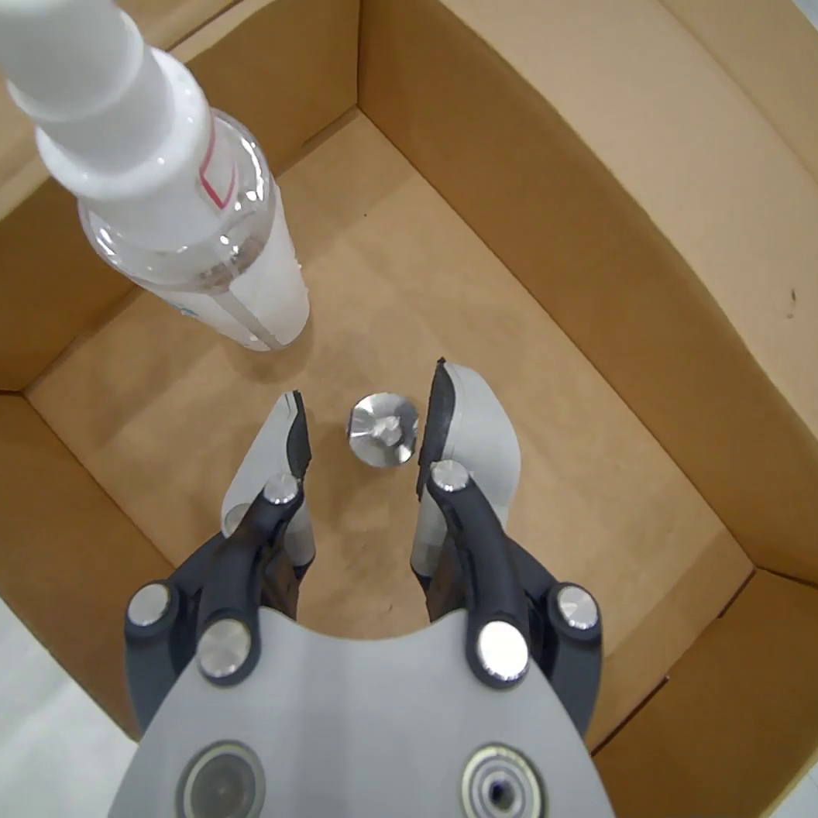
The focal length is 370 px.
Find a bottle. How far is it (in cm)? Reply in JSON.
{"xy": [173, 186], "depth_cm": 5.7}
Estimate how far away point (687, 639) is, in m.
0.171
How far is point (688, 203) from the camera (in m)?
0.119
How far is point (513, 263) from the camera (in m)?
0.168
